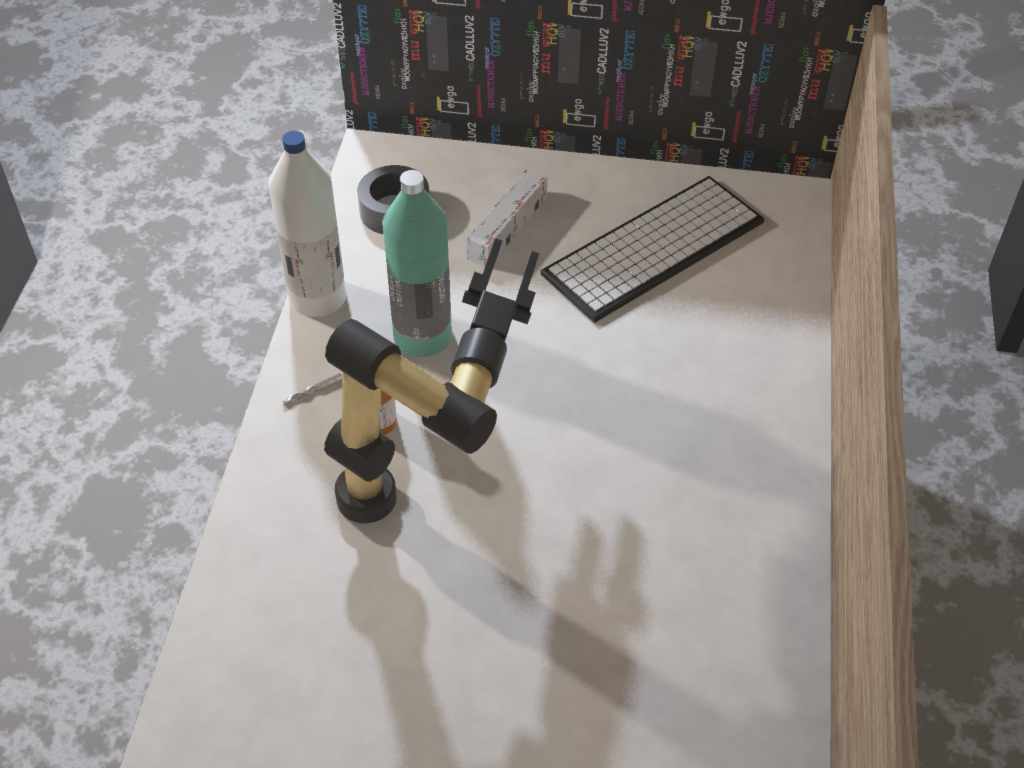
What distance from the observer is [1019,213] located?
9.516 feet

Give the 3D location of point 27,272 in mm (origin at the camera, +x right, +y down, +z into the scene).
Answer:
(-1102, -254, 3074)

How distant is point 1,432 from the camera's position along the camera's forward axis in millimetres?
2805

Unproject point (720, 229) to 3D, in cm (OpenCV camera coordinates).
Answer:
(33.1, -24.6, 214.8)

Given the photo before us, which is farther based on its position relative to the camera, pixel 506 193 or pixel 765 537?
pixel 506 193

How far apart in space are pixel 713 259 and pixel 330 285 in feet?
1.97

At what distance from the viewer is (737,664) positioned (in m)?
1.68

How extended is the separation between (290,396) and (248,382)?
3.245ft

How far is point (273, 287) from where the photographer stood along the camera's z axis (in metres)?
3.07

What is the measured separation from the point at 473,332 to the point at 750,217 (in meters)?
0.68

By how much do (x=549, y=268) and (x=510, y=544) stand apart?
499 mm

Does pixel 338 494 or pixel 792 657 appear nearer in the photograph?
pixel 792 657

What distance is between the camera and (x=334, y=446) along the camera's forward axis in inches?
67.86

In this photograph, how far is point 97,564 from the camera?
2601 mm

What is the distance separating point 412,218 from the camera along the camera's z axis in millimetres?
1804

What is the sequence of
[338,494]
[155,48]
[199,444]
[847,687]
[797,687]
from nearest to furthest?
1. [847,687]
2. [797,687]
3. [338,494]
4. [199,444]
5. [155,48]

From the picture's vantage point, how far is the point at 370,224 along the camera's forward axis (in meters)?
2.16
